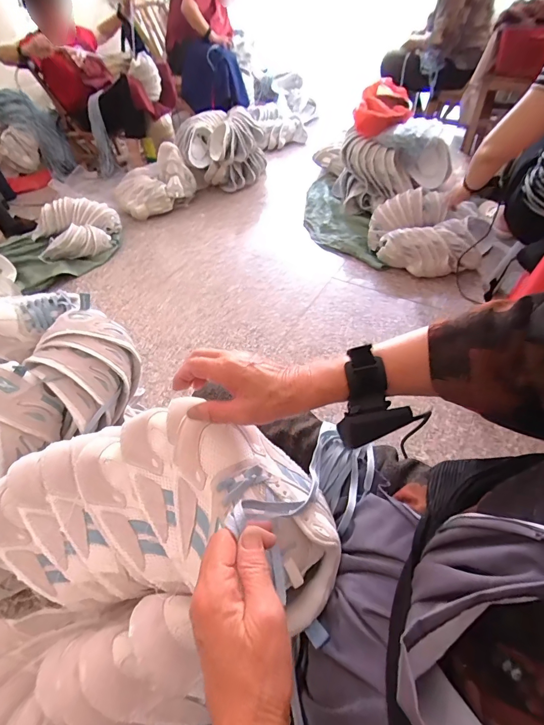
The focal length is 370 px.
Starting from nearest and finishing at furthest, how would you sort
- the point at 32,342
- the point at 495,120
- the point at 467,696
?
the point at 467,696
the point at 32,342
the point at 495,120

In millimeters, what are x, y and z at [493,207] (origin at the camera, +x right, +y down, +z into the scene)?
(935, -653, 1540)

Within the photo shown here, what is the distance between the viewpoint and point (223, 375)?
0.348 m

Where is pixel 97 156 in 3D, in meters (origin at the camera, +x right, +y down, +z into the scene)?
(-1.004, -1.185, 2.105)

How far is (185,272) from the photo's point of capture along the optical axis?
4.835ft

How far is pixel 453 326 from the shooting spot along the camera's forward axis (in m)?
0.328

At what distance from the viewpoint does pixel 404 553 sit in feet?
1.059

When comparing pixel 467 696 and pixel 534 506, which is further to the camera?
pixel 534 506

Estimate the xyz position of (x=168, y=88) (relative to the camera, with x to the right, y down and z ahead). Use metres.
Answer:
(-0.573, -1.511, 2.015)

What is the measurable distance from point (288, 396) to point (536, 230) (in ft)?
3.342

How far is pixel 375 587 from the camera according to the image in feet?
1.051

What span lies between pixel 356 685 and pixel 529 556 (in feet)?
0.556

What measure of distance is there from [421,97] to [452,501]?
2.402 metres

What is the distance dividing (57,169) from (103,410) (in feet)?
7.395

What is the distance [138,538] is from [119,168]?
224.2 centimetres

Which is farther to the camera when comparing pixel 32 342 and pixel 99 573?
pixel 32 342

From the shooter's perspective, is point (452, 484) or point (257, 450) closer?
point (452, 484)

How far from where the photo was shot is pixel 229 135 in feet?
5.900

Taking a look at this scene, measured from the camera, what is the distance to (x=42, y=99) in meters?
2.019

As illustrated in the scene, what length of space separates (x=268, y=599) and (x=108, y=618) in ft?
1.119

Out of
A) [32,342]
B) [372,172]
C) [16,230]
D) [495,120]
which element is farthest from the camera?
[495,120]

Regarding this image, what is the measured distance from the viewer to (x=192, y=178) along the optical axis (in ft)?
5.968

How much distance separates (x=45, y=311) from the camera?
61.2cm
